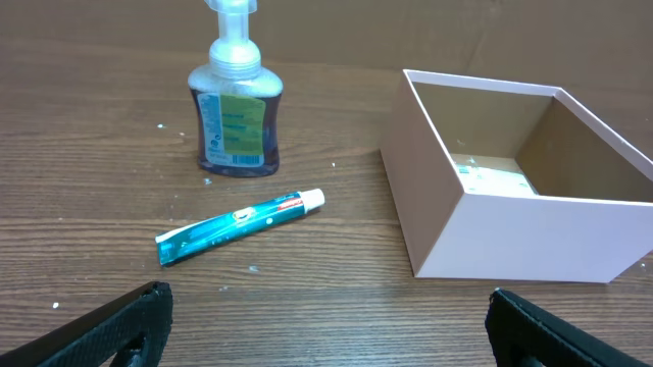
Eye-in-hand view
i wonder if the teal toothpaste tube at (187, 241) is wider than 10 mm
Reply YES or NO.
YES
What is the longest measurement of the teal toothpaste tube at (187, 241)?
145 mm
How much distance separates the camera from the teal toothpaste tube at (187, 241)?
265 mm
